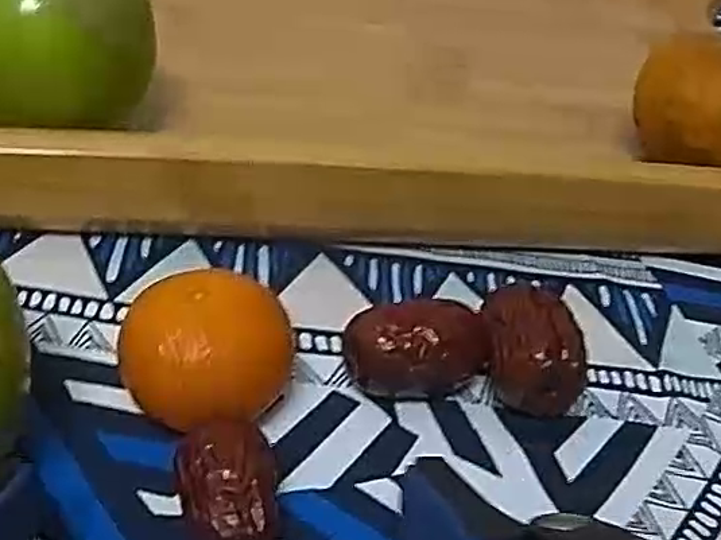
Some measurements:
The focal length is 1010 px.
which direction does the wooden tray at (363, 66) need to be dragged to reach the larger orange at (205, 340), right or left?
Left.
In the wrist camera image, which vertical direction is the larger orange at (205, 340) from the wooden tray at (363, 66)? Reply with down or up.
Down.
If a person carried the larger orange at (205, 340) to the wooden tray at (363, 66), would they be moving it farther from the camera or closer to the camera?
Farther.
